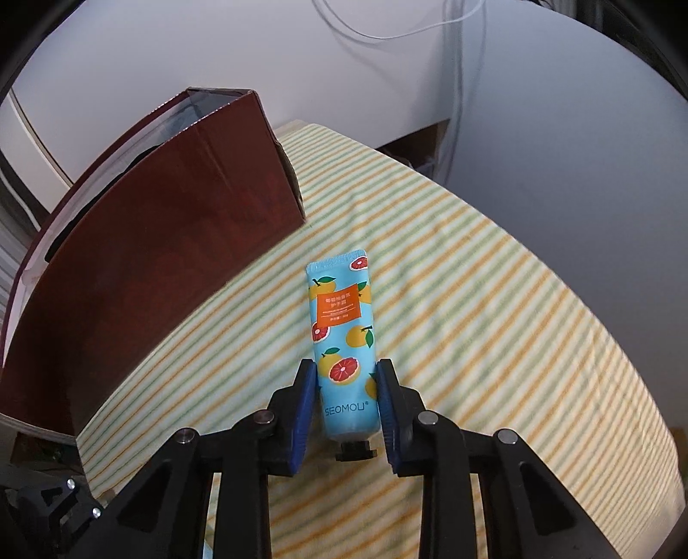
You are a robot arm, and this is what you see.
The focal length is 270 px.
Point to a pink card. I can't see the pink card here.
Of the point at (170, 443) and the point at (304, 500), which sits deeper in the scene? Between the point at (170, 443) and the point at (304, 500), the one lying at greater depth is the point at (304, 500).
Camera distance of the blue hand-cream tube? In camera coordinates, the blue hand-cream tube has a depth of 119 mm.
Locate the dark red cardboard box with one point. (163, 240)
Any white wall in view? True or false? true
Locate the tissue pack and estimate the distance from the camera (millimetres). There isn't a tissue pack in this view.
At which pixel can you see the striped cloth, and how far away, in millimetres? (473, 301), 132 mm
